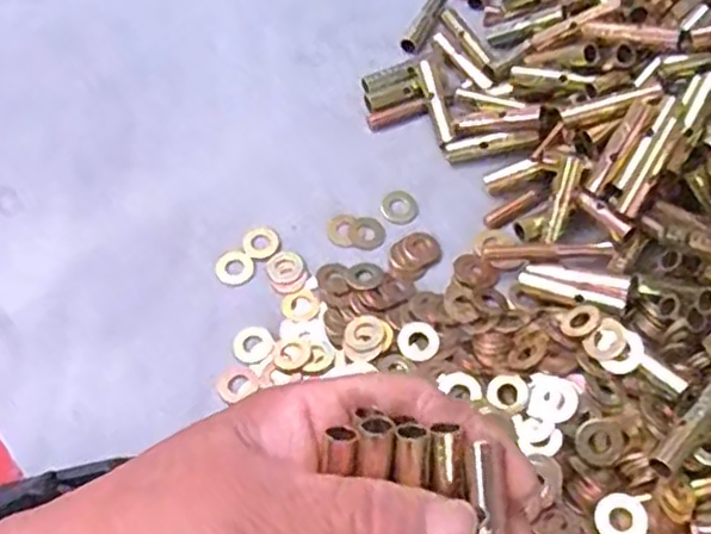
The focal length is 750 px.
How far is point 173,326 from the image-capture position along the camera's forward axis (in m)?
0.313

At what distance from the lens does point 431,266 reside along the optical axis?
331mm

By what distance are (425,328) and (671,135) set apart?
129 millimetres

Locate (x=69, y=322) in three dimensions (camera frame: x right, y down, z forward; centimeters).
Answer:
(-11.8, 2.3, 31.0)

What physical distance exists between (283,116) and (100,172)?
91 mm

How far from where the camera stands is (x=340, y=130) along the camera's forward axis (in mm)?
369

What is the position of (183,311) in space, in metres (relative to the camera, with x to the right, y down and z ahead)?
(-0.073, 0.019, 0.317)

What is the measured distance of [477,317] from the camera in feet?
1.033

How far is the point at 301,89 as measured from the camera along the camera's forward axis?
0.380 meters

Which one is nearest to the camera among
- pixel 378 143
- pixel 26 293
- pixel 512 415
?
pixel 512 415

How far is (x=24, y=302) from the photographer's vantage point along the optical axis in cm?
31.6

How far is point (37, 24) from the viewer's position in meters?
0.385

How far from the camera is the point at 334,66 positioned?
1.273 ft

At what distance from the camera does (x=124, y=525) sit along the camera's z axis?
0.193 meters

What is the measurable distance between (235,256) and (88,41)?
14.6 centimetres

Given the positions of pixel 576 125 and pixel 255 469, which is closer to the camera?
pixel 255 469

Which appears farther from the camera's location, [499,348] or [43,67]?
[43,67]

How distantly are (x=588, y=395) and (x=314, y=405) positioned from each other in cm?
11.9

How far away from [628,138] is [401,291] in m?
0.116

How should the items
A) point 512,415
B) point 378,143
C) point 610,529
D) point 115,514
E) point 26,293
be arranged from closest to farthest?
point 115,514, point 610,529, point 512,415, point 26,293, point 378,143

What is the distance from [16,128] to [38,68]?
3.5 cm

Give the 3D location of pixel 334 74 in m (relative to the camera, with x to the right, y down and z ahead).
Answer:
(-0.011, -0.099, 0.386)

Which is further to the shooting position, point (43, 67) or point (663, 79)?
point (43, 67)
